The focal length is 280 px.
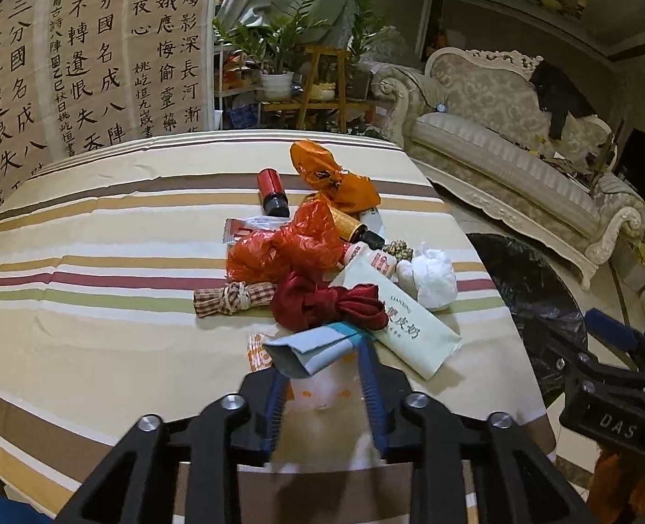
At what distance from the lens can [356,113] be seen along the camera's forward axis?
2531 mm

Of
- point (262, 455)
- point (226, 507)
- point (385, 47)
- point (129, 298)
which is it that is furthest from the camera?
point (385, 47)

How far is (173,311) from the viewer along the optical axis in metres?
0.168

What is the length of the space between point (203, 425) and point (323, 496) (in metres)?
0.084

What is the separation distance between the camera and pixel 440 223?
27.5 centimetres

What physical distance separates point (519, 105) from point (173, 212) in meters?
2.199

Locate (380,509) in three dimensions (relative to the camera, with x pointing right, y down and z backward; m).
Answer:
(0.029, 0.119, -0.096)

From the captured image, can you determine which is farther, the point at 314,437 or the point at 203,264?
the point at 203,264

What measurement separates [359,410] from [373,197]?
0.180m

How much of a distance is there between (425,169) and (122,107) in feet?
5.111

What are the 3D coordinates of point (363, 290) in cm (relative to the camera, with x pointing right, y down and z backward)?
(2.3, 1.6, -16.0)

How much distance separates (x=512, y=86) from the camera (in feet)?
4.557

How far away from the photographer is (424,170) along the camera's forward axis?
61.62 inches

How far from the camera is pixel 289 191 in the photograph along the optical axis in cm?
28.8

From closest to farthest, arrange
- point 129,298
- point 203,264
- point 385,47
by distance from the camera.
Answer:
point 129,298, point 203,264, point 385,47

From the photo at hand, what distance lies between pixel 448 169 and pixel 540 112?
957 mm

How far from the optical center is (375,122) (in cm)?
251.6

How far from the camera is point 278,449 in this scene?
11.6cm

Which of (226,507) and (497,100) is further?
(497,100)

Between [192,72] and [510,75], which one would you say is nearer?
[192,72]

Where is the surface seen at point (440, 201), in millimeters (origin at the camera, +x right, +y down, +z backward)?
(140, -73, -310)

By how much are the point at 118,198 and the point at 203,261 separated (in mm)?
174

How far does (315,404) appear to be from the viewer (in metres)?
0.137
